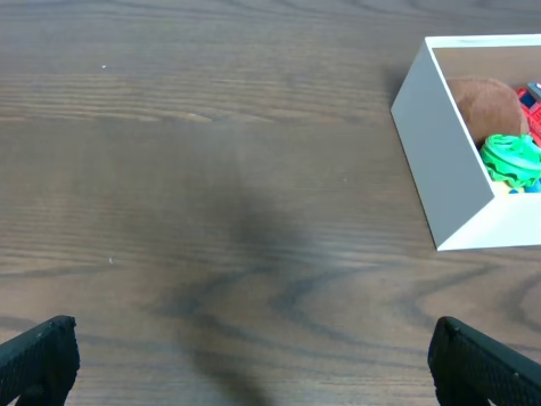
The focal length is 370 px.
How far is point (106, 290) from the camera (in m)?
0.34
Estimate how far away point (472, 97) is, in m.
0.35
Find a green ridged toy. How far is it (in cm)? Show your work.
Position in the image: (515, 160)
Edges: (490, 136), (536, 182)
Size in pixels = sqrt((536 - 490)^2 + (182 - 136)^2) = 65 px
True size ≈ 5.3 cm
Depth = focal length * true size / size in pixels = 370 * 5.3 / 65 = 30.2 cm
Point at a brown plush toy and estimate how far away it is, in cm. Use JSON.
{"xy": [488, 102], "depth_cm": 34.0}
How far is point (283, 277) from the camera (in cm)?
34.7
